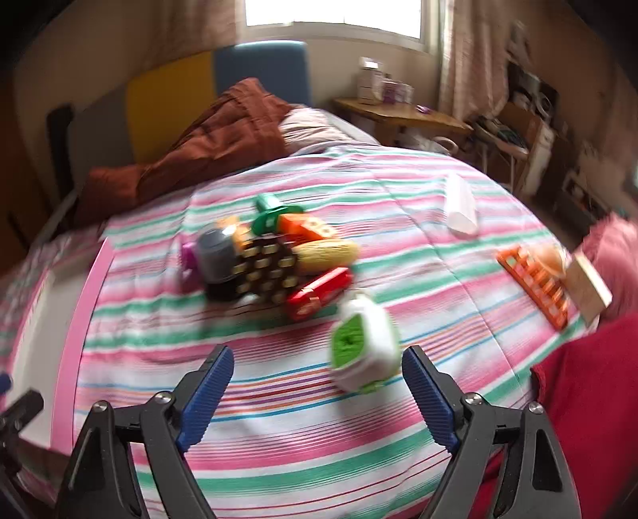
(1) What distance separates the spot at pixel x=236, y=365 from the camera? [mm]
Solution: 188 mm, roughly.
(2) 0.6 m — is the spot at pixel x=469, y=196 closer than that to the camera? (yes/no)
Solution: Yes.
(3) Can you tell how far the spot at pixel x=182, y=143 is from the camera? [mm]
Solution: Depth: 441 mm.
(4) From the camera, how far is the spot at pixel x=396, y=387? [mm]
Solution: Its depth is about 173 mm.
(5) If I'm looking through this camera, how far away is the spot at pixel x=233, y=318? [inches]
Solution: Somewhere near 8.7 in.
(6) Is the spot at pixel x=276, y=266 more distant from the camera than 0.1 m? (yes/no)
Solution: Yes.
